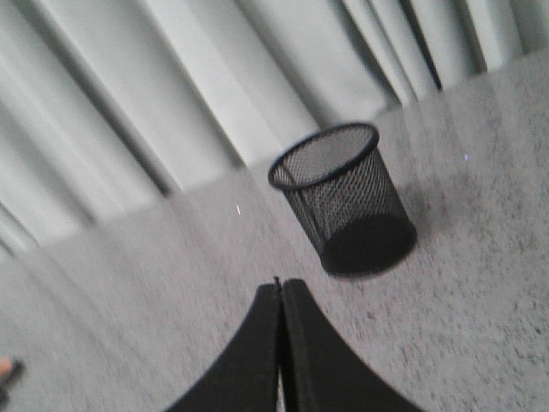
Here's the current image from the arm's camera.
Operator: The point at (x=152, y=301) and the point at (x=33, y=7): which is further from the camera? Reply in plain English.
Robot: It would be the point at (x=33, y=7).
Operator: Distance, the point at (x=102, y=132) to the point at (x=245, y=120)? Reply in plain English.
Robot: Looks like 229mm.
Operator: How far is the point at (x=485, y=186) from me, looking through this camera? Reply in plain English.
Robot: Somewhere near 358mm.
